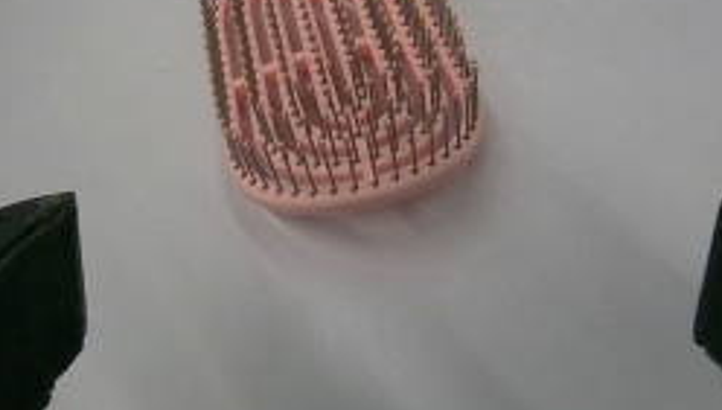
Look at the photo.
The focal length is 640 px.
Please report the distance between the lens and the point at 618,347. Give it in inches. 5.6in
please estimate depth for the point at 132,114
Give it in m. 0.192m
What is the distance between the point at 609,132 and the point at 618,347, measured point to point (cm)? 6.0cm
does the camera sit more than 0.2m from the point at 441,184 no
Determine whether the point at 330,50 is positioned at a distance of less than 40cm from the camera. yes
